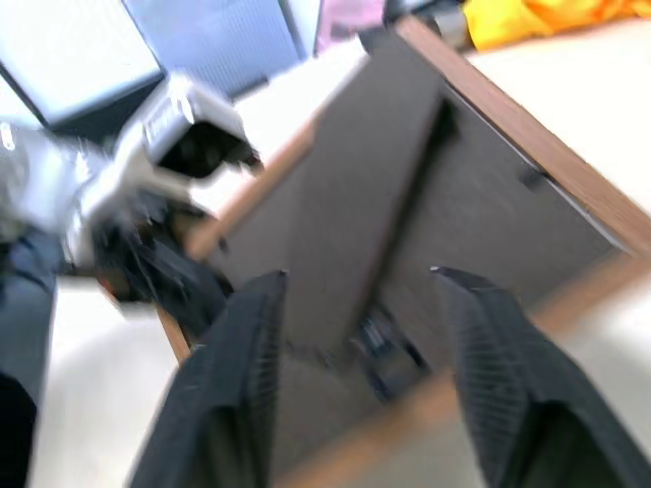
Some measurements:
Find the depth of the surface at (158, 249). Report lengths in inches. 7.3 in
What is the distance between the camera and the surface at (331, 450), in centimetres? 14.7 cm
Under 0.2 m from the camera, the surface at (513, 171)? Yes
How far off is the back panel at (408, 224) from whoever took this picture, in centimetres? 15.1 cm
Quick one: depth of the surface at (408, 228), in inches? 5.9 in
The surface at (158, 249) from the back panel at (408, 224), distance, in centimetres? 11.4 cm
